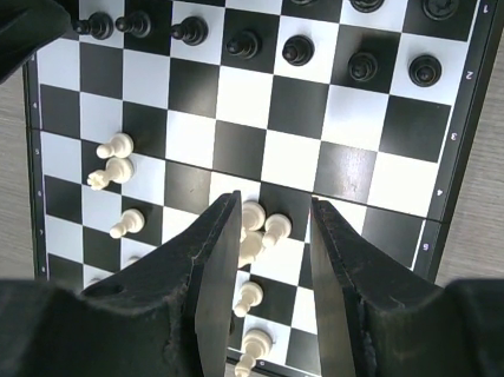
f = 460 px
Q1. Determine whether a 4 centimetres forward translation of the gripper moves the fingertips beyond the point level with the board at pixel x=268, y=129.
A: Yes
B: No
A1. B

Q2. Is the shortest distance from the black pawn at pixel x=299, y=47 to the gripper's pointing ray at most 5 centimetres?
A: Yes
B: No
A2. A

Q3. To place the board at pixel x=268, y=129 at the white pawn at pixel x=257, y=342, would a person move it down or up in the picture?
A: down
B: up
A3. A

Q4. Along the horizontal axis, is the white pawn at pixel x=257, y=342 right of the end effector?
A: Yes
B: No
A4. B

